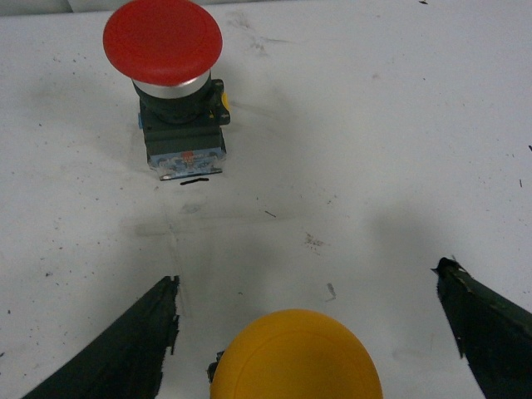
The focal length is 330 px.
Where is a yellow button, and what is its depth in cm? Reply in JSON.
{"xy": [295, 358], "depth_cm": 7.2}
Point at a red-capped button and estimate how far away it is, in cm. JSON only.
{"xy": [164, 42], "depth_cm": 11.0}
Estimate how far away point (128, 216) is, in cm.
15.9
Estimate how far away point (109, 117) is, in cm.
17.9
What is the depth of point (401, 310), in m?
0.155
